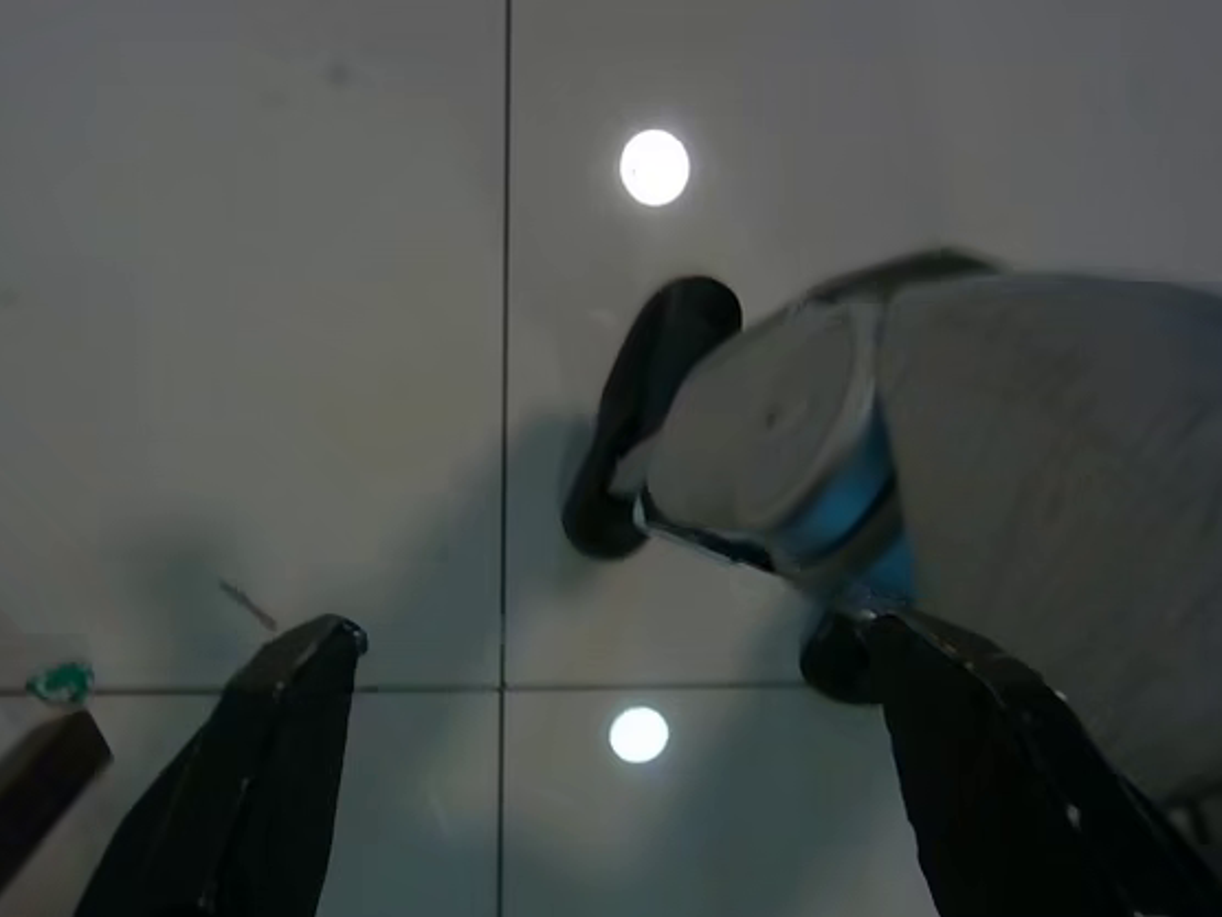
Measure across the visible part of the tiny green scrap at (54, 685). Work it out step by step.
Actual size ~ 4.1 cm
Edges: (27, 685), (93, 685)
Size in the image = 93 - 27 = 66 px
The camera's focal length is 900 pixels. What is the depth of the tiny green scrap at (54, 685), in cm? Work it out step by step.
Depth = focal length * actual size / size in the image = 900 * 4.1 / 66 = 55.9 cm
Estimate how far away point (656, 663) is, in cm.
61.3
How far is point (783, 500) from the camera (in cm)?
21.2
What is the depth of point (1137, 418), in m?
0.13
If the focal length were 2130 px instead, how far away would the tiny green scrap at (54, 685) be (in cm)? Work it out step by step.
Depth = focal length * actual size / size in the image = 2130 * 4.1 / 66 = 132.3 cm
